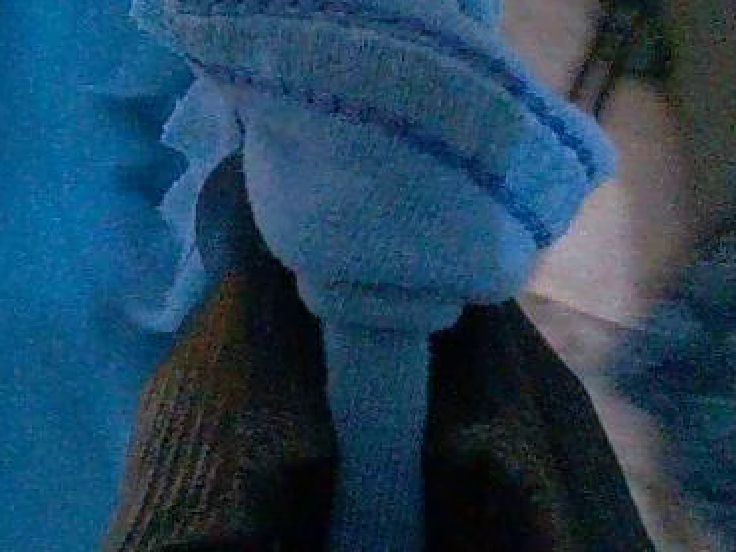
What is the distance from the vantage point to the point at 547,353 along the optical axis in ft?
0.23

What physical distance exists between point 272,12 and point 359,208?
0.02 m

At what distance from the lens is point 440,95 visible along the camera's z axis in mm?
61

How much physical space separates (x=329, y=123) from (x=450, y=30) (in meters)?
0.01

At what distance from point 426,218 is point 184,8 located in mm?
29

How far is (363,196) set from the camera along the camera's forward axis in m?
0.06

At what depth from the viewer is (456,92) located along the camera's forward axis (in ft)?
0.20

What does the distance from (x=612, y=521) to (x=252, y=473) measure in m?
0.03

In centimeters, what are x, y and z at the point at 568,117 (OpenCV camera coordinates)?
(1.6, -1.3, 6.7)

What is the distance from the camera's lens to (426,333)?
6.5 cm

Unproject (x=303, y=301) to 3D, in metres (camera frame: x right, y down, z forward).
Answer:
(-0.005, 0.002, 0.067)

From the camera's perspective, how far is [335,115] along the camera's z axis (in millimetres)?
63

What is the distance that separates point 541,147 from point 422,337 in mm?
17

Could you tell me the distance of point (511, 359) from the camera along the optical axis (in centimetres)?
6.6

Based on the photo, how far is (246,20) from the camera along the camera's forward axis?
0.214 ft

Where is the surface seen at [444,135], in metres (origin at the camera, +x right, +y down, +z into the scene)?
(0.006, -0.011, 0.062)

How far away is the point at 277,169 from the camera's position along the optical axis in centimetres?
6.5
